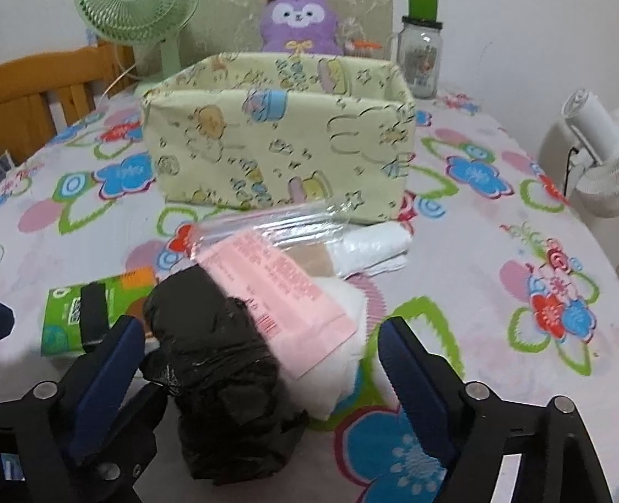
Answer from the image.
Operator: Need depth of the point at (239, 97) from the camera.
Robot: 0.195 m
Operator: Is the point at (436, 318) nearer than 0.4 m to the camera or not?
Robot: yep
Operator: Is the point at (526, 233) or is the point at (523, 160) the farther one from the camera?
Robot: the point at (523, 160)
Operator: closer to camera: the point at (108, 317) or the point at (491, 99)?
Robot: the point at (108, 317)
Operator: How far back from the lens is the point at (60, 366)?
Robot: 0.139 m
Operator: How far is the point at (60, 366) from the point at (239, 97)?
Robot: 0.193 m
